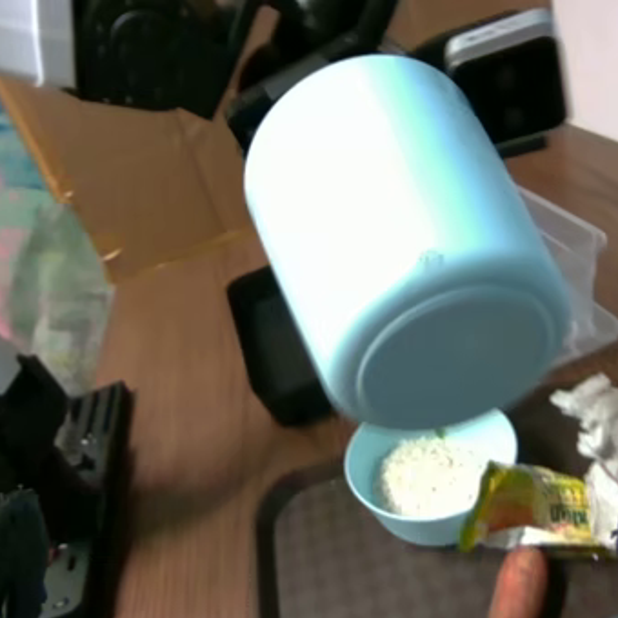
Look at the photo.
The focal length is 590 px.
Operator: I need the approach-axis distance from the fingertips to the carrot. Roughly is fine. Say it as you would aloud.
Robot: seventeen centimetres
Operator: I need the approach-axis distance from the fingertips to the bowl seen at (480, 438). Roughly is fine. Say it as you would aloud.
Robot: twenty-nine centimetres
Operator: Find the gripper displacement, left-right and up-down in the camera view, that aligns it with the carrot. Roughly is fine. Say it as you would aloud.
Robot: right: eleven centimetres / down: twenty centimetres
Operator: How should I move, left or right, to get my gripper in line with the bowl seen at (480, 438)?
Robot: right
